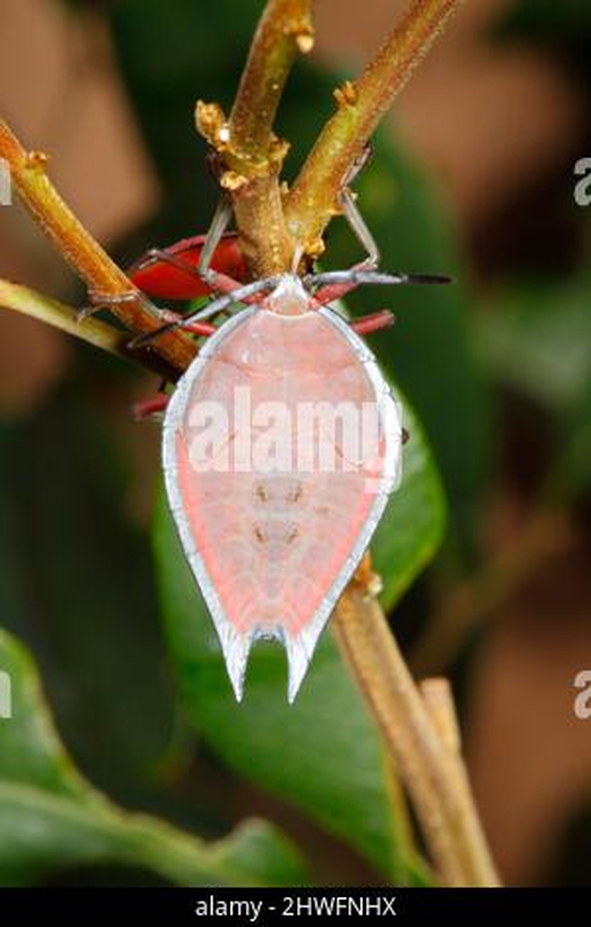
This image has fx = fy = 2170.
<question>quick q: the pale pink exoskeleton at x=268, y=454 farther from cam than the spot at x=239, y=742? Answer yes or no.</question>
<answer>No</answer>
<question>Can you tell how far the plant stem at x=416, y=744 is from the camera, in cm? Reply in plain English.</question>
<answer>In this image, the depth of the plant stem at x=416, y=744 is roughly 11.9 centimetres.</answer>
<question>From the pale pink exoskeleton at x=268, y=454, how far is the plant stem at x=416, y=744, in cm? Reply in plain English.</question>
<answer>The distance separating the pale pink exoskeleton at x=268, y=454 and the plant stem at x=416, y=744 is roughly 2.3 centimetres.</answer>
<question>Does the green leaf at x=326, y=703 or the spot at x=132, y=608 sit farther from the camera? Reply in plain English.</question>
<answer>Between the green leaf at x=326, y=703 and the spot at x=132, y=608, the one lying at greater depth is the spot at x=132, y=608.</answer>
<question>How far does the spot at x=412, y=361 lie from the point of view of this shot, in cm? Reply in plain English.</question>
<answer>The camera is separated from the spot at x=412, y=361 by 18.6 centimetres.</answer>
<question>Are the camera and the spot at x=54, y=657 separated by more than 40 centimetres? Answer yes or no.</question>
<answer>No</answer>
